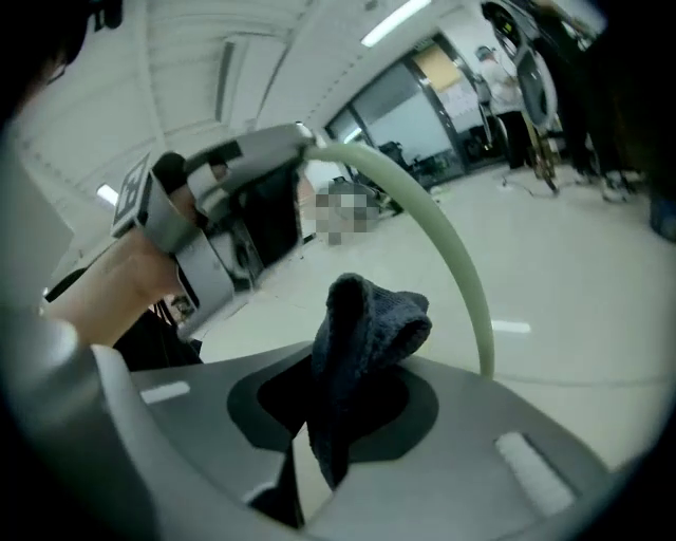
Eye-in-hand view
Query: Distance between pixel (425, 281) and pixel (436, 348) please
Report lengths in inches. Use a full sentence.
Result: From pixel (425, 281) to pixel (436, 348) it is 10.5 inches.
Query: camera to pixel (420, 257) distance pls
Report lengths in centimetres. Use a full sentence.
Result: Pixel (420, 257) has a depth from the camera of 67.4 centimetres.
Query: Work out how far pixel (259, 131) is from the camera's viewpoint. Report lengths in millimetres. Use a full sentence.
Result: The distance between the lens and pixel (259, 131) is 94 millimetres.
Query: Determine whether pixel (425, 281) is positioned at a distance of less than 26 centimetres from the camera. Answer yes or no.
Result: No
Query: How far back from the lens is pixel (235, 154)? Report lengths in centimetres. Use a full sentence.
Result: Pixel (235, 154) lies at roughly 8.8 centimetres from the camera.
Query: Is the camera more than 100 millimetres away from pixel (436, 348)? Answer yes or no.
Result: Yes
